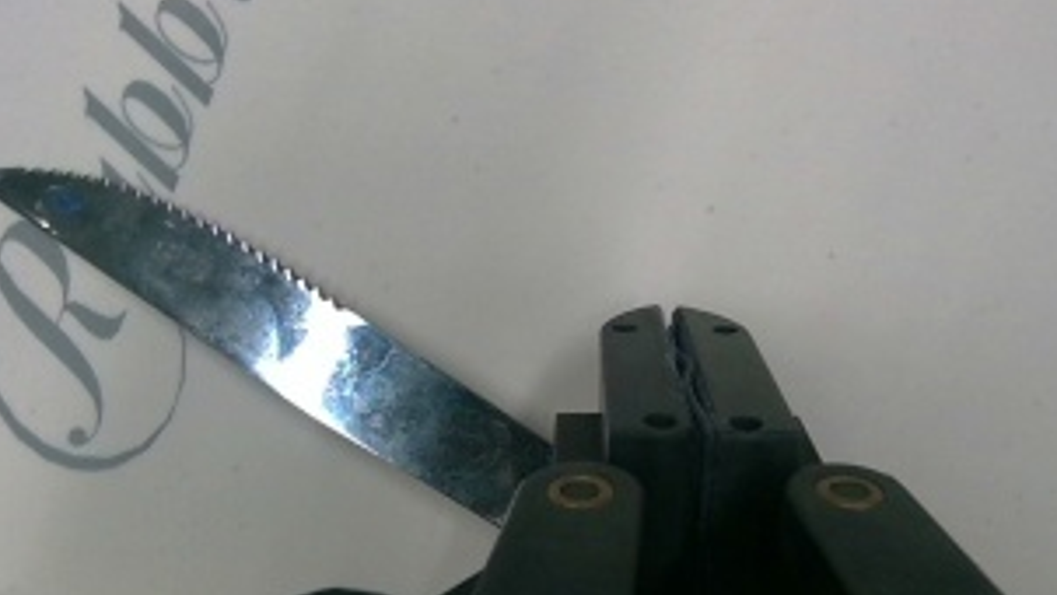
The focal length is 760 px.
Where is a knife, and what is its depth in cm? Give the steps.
Location: (243, 302)
Opposite edges: (235, 361), (294, 273)
Size in pixels = sqrt((294 - 235)^2 + (361 - 273)^2) = 106 px
True size ≈ 1.5 cm
Distance from the camera = focal length * true size / size in pixels = 760 * 1.5 / 106 = 10.8 cm
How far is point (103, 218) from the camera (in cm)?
10.8
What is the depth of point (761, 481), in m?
0.079
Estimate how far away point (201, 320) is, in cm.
10.8
